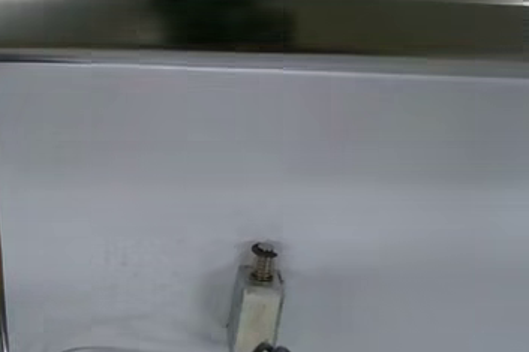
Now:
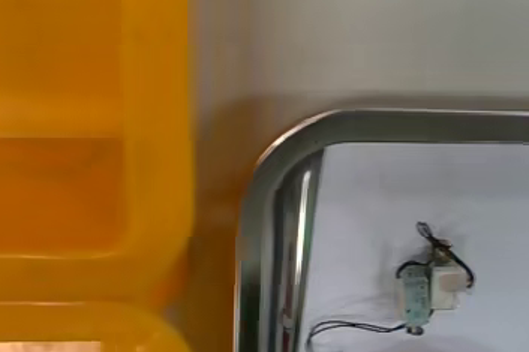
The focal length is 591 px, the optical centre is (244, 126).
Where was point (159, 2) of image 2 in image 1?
out of view
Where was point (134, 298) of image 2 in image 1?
out of view
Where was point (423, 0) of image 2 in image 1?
out of view
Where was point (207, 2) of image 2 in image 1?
out of view
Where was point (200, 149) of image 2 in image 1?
out of view
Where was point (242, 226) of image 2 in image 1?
out of view
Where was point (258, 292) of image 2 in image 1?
out of view
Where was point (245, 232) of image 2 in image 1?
out of view
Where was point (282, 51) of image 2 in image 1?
out of view
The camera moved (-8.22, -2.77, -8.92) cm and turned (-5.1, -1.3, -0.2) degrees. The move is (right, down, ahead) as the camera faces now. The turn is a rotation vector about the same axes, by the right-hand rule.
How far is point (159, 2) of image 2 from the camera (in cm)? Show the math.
Match in image 1: out of view, so can't triangulate
Depth by eye ≈ 13.1 cm
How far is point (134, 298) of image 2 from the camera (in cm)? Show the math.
Match in image 1: out of view, so can't triangulate
Depth by eye ≈ 16.2 cm
